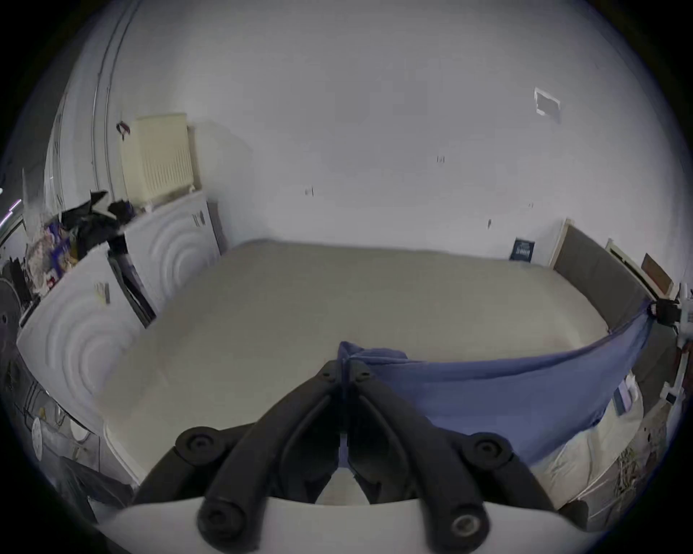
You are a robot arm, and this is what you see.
Q1. How far is the spot at [209, 152] from where the picture was taken?
A1. Relative to the camera, the spot at [209, 152] sits at a depth of 88.6 centimetres.

Q2. depth check: the spot at [456, 113] vs the spot at [455, 347], which is farther
A2. From the camera's viewpoint, the farther of the spot at [456, 113] and the spot at [455, 347] is the spot at [456, 113].

Q3. Now find how far the spot at [331, 208] is from the spot at [218, 221].
A3. The spot at [331, 208] lies at a distance from the spot at [218, 221] of about 76.9 centimetres.

Q4. In this picture, how far from the camera is the spot at [331, 208]?
A4. The scene depth at the spot at [331, 208] is 100.8 centimetres.

Q5. How far is the spot at [258, 149] located from the spot at [418, 162]?
A5. The straight-line distance between the spot at [258, 149] and the spot at [418, 162] is 80.8 centimetres.

Q6. How far is the spot at [218, 221] from me, looking through this camera?
A6. In camera coordinates, the spot at [218, 221] has a depth of 113.3 centimetres.

Q7. I'd like the distance from the camera to the spot at [418, 162].
A7. In this image, the depth of the spot at [418, 162] is roughly 82.4 centimetres.

Q8. Give the depth of the spot at [258, 149] relative to the camera.
A8. The spot at [258, 149] appears at a camera distance of 87.3 centimetres.

